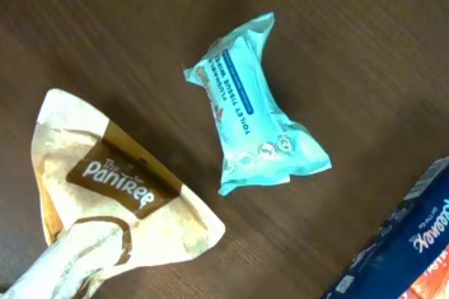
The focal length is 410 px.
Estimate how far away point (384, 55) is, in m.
0.353
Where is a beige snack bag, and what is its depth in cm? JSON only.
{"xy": [129, 222], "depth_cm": 27.1}
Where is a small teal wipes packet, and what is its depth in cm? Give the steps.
Location: (272, 150)
Opposite edges: (221, 39), (277, 184)
Size in pixels = √((277 - 221)² + (184 - 39)²) = 155 px
Actual size ≈ 10.9 cm
Distance = focal length · actual size / size in pixels = 410 · 10.9 / 155 = 28.8 cm
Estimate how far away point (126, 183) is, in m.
0.273
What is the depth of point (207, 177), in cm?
32.2
